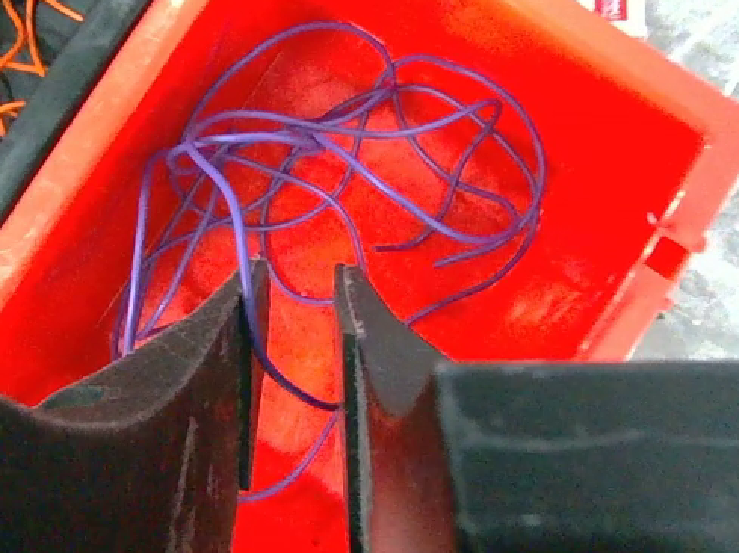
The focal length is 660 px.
Operator: Follow the gripper's pointing line: does it get within 0.05 metres of the red bin located at <611, 153>?
A) No
B) Yes
Robot: A
Operator: How far ahead, along the approach direction, is the red bin located at <611, 153> from the gripper fingers?
A) 0.027 metres
B) 0.043 metres
Robot: A
